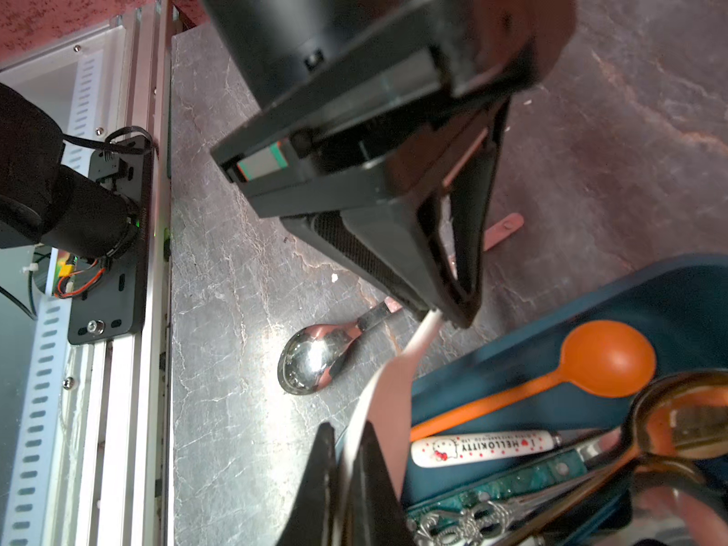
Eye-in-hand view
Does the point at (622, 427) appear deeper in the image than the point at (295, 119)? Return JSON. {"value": true}
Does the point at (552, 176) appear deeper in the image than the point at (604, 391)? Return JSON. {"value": true}
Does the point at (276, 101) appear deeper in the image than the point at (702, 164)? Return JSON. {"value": false}
